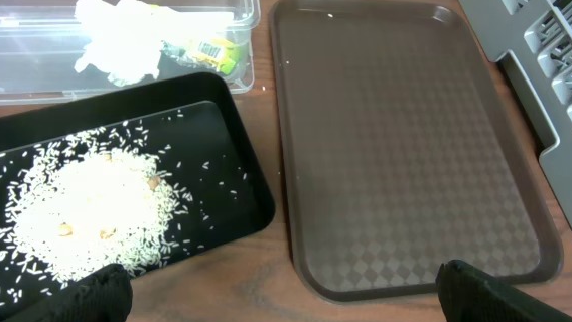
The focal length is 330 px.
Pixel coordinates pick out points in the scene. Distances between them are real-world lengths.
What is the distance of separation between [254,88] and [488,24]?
36.5 cm

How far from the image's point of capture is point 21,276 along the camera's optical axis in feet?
0.924

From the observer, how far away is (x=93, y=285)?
0.080m

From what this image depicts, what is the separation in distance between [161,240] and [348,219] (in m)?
0.190

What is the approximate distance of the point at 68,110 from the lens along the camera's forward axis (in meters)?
0.322

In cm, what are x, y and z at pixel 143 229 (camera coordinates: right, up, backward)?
(-13.8, -6.7, -31.3)

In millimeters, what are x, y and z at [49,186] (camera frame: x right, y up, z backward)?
(-233, -25, -317)

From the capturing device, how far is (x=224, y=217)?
0.330 m

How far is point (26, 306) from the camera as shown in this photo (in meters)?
0.273

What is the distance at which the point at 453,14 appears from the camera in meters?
0.499

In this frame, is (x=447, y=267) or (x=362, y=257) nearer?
(x=447, y=267)

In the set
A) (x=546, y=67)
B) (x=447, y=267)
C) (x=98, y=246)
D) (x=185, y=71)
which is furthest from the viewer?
(x=546, y=67)

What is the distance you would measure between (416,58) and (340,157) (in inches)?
8.09

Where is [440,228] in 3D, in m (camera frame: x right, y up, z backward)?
(0.169, -0.074, -0.358)

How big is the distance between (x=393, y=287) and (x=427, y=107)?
9.29 inches

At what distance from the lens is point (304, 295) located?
0.312 meters

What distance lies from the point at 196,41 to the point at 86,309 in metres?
0.300

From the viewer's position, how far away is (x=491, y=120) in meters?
0.434

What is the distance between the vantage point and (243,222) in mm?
331

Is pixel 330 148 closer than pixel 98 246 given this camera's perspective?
No

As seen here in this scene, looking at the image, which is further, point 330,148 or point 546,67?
point 546,67

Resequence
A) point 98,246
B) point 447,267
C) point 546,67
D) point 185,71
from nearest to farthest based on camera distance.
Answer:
point 447,267
point 98,246
point 185,71
point 546,67

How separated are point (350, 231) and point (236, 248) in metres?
0.119
